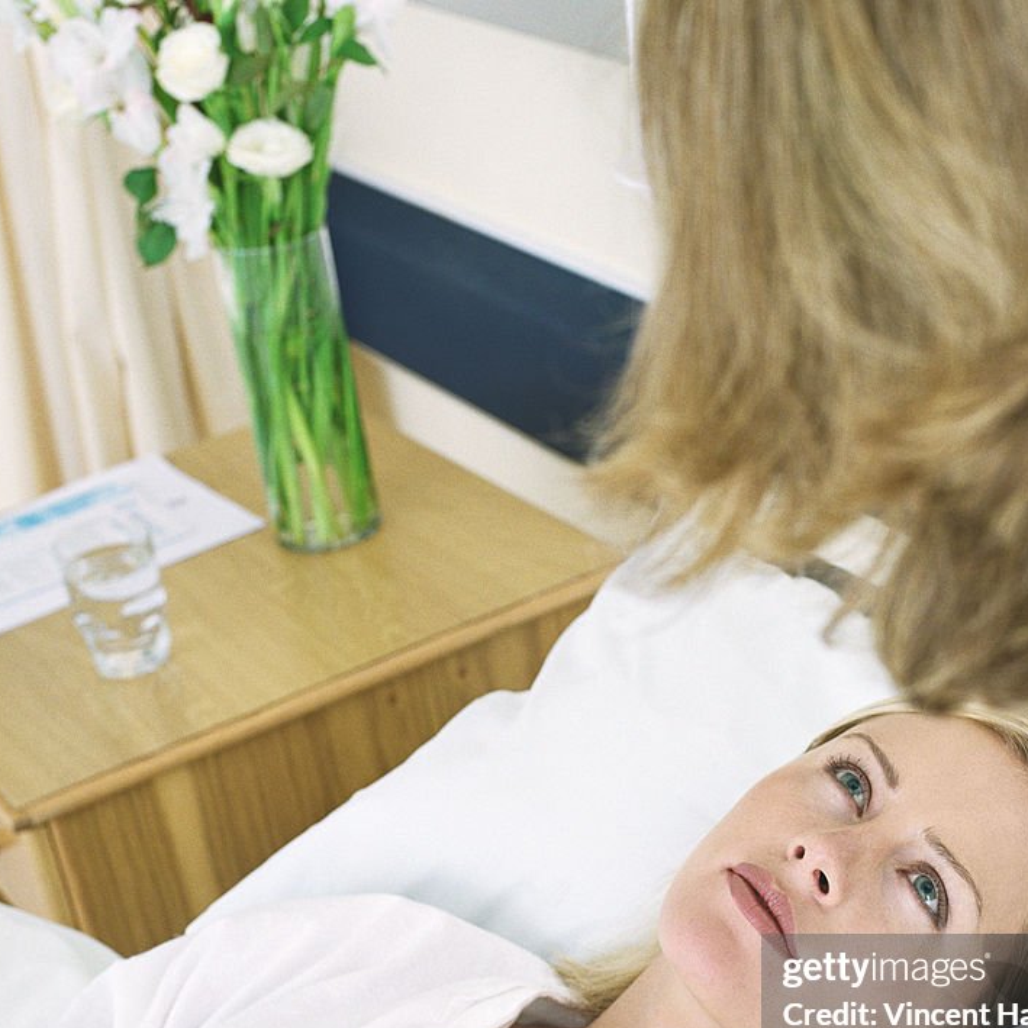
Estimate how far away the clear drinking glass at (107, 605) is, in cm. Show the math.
Opposite edges: (96, 510), (137, 678)
True size ≈ 18.2 cm
Apparent size = √((137 - 96)² + (678 - 510)²) = 173 px
Focal length ≈ 1770 px
Depth = focal length · true size / apparent size = 1770 · 18.2 / 173 = 186.2 cm
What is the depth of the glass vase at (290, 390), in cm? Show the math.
Opposite edges: (272, 245), (329, 551)
True size ≈ 33.4 cm
Apparent size = √((329 - 272)² + (551 - 245)²) = 311 px
Depth = focal length · true size / apparent size = 1770 · 33.4 / 311 = 190.1 cm
